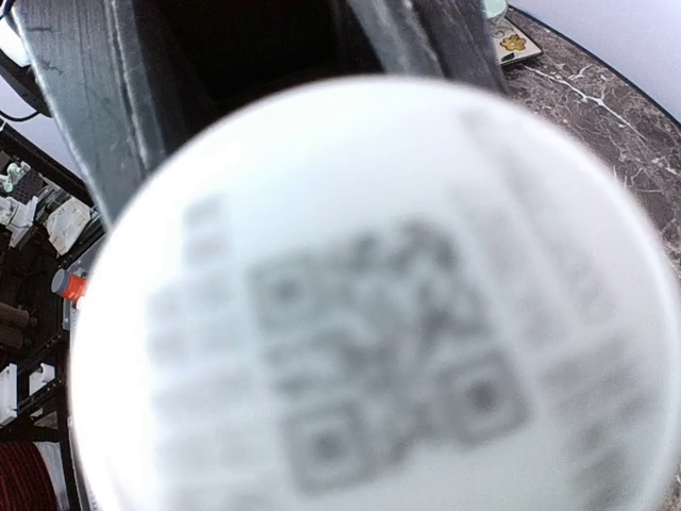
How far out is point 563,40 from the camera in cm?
50.8

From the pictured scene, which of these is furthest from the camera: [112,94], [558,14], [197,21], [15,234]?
[15,234]

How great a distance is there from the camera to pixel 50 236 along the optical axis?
2.566 feet

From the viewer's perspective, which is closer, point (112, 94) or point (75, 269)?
point (112, 94)

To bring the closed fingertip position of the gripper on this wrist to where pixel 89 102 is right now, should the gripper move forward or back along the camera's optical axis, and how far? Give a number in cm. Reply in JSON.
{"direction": "back", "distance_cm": 6.3}

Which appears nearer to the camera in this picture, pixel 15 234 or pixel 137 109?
pixel 137 109

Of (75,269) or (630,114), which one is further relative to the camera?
(75,269)

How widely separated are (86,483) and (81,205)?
2.183 feet

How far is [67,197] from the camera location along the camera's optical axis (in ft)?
3.049

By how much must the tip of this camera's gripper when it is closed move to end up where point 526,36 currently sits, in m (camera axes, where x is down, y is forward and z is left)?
(-0.456, 0.428, -0.360)

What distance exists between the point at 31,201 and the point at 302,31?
146.0 centimetres

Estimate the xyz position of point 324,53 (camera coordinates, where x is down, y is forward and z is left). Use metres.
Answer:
(-0.047, 0.076, 0.001)

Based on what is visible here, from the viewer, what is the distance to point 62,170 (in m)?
0.609

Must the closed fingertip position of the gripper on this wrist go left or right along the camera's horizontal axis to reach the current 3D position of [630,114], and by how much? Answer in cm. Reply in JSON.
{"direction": "right", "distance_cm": 46.8}

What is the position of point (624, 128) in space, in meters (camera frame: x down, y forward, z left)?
(-0.193, 0.403, -0.443)

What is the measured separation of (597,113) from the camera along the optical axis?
430mm

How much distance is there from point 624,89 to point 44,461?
147.9 centimetres

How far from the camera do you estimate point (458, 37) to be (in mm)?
31

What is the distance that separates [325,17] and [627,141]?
560 mm

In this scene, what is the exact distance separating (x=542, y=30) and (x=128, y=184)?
79.7 cm

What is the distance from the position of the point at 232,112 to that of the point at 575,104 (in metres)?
0.588

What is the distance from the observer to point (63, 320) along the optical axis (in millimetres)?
700

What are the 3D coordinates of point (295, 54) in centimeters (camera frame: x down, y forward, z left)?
(-4.6, 7.4, 0.8)

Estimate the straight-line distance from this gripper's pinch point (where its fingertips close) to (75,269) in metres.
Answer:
0.927

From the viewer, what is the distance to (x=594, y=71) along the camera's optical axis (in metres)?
0.459

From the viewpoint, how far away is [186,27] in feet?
0.185

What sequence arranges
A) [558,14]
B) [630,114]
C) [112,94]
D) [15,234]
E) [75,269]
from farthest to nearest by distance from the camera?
[15,234]
[75,269]
[558,14]
[630,114]
[112,94]
